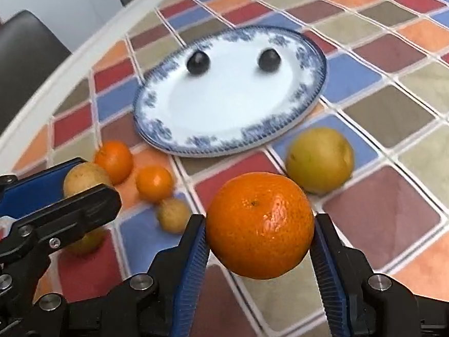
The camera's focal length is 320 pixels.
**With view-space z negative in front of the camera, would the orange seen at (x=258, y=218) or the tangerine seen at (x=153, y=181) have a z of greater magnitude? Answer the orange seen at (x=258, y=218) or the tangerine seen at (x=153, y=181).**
The tangerine

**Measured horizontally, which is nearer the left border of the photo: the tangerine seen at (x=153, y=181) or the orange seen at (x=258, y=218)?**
The tangerine

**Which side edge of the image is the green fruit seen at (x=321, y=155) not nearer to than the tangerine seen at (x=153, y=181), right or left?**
Left

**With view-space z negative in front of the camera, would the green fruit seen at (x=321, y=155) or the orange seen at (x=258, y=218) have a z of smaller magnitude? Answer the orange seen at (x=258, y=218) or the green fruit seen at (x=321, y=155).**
The orange

